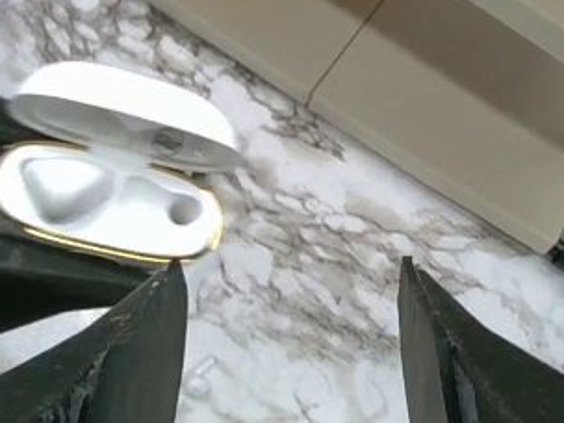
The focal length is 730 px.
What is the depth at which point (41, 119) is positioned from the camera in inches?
6.64

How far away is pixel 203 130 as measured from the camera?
0.547ft

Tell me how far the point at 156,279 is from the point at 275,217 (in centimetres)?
43.5

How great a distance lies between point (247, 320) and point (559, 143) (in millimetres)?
301

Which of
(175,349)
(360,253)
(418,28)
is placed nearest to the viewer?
(175,349)

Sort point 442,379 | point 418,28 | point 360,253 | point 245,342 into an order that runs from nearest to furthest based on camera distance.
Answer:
point 442,379 → point 245,342 → point 360,253 → point 418,28

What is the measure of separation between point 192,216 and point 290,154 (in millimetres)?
420

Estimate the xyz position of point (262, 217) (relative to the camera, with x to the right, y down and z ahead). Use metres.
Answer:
(-0.015, 0.005, 0.575)

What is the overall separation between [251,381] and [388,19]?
0.328 m

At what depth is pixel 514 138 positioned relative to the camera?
1.975 feet

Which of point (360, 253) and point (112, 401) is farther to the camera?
point (360, 253)

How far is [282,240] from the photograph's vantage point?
0.571 meters

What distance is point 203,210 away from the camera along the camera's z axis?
180mm

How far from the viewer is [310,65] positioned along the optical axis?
23.62 inches

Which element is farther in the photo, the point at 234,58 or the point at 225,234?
the point at 234,58

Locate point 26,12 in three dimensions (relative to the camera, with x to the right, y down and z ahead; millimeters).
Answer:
(-211, -165, 607)

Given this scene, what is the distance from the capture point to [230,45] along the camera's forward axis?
0.602 m

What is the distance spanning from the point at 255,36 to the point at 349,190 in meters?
0.149

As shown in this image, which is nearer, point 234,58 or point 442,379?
point 442,379

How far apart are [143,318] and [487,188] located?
0.499 meters

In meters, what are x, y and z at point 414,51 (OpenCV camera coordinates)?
(0.115, -0.139, 0.622)

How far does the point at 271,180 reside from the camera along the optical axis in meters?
0.587

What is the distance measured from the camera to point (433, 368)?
0.336 feet
